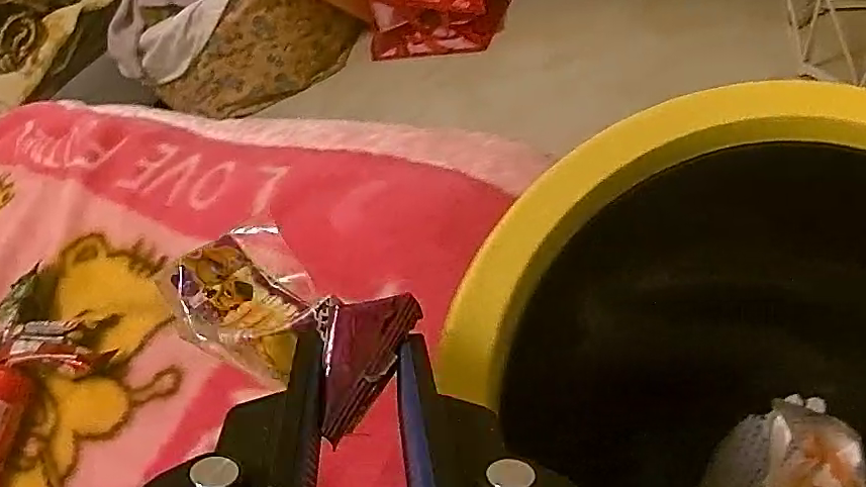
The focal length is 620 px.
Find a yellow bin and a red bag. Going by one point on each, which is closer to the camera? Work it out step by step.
Yellow bin: pixel (744, 246), depth ≈ 25.6 cm
Red bag: pixel (457, 13), depth ≈ 141.7 cm
Compare the depths: 25.6 < 141.7
Closer: yellow bin
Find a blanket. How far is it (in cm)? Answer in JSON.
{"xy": [98, 196], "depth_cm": 45.0}
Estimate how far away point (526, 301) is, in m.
0.226
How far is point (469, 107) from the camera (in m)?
1.261
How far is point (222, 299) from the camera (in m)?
0.150
